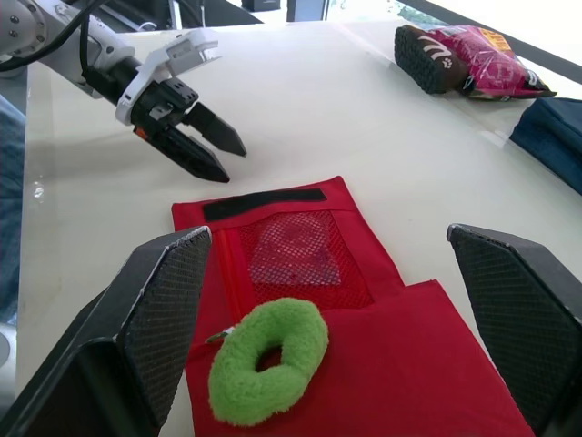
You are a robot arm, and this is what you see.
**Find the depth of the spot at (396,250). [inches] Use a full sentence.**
Measured from the camera, the spot at (396,250) is 13.3 inches away.

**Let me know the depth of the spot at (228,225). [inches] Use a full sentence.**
The distance between the lens and the spot at (228,225) is 13.3 inches.

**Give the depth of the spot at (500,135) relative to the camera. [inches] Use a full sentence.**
The distance between the camera and the spot at (500,135) comes out to 20.3 inches.

